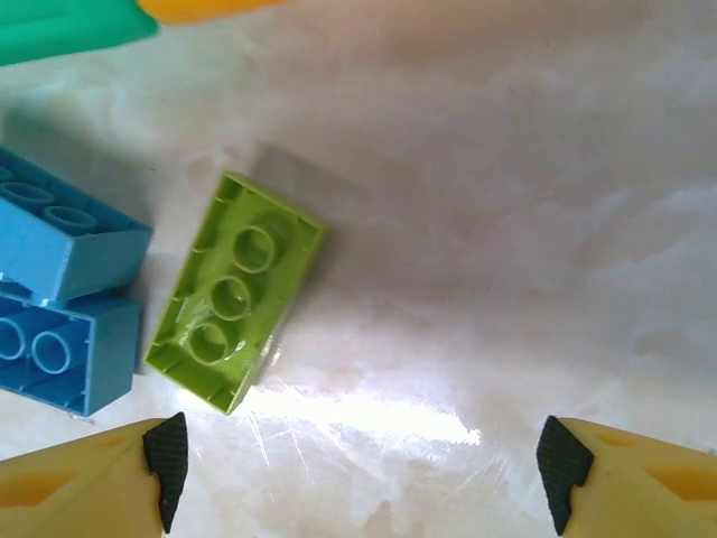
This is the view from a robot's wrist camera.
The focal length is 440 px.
The spot at pixel (19,235) lies at roughly 112 millimeters from the camera.
The distance between the lens and the spot at pixel (324,306) is 133 millimeters.
The z-distance from the camera to the spot at pixel (603,460) is 71 millimeters.
The spot at pixel (356,454) sits 139 millimeters from the camera.
